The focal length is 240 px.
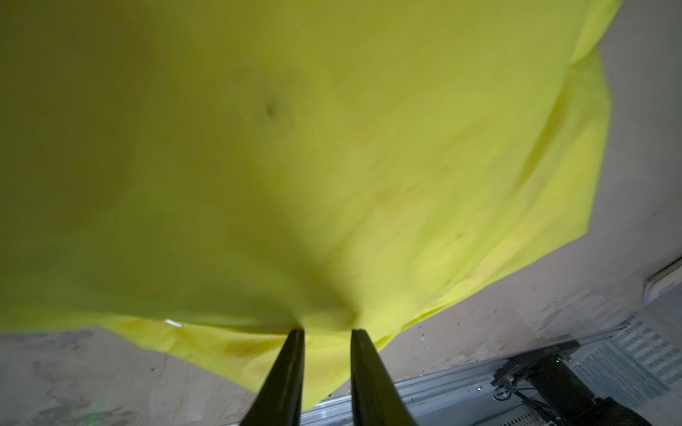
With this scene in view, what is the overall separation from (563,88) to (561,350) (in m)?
0.530

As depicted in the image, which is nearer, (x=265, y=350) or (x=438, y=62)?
(x=438, y=62)

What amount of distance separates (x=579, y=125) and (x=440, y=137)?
0.063m

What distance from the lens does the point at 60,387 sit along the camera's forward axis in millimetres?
118

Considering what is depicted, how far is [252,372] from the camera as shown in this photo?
0.116 m

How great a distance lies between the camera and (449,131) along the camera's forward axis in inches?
2.78

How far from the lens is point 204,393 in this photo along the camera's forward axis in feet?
0.529

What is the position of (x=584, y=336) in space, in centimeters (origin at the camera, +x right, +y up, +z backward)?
(47.5, -22.8, -45.0)

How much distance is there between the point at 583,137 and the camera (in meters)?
0.092

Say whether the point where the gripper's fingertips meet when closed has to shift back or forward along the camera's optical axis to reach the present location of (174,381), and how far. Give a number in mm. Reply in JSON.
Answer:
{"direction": "forward", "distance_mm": 48}

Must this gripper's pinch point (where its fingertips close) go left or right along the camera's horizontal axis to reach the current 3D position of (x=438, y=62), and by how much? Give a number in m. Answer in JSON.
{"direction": "right", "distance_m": 0.027}

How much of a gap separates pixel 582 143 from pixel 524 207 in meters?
0.030

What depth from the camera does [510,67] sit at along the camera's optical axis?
0.069 meters

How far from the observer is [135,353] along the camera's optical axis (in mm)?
121

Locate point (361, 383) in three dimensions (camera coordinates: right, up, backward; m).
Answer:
(0.008, -0.051, -0.073)

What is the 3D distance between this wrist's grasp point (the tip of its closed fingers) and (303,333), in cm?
1.3

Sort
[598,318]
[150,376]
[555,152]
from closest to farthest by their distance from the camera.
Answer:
[555,152], [150,376], [598,318]

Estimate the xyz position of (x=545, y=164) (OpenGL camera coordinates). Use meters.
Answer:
(0.082, 0.016, -0.092)

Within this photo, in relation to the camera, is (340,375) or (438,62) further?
(340,375)

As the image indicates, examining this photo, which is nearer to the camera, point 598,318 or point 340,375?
point 340,375

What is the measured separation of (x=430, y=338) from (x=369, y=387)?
0.633ft

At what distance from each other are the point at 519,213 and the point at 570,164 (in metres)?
0.027

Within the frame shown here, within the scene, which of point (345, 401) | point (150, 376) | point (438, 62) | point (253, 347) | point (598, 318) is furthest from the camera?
point (598, 318)

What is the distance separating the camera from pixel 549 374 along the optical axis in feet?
1.279

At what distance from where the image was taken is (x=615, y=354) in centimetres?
53.1

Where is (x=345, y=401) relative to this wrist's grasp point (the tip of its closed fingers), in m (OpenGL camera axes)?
(0.011, -0.137, -0.151)

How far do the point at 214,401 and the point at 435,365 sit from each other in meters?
0.233
